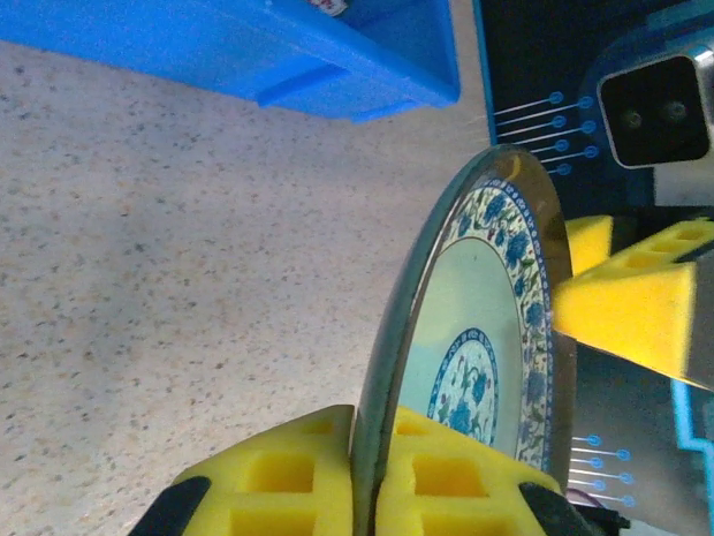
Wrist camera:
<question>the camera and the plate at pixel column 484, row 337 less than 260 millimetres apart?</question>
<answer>yes</answer>
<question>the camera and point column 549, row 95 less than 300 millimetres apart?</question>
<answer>no</answer>
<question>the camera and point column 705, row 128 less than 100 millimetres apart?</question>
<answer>no</answer>
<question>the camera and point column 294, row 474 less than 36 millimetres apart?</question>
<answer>no</answer>
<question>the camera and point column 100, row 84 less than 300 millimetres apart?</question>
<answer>yes</answer>
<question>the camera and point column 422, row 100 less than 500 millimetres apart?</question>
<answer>yes</answer>
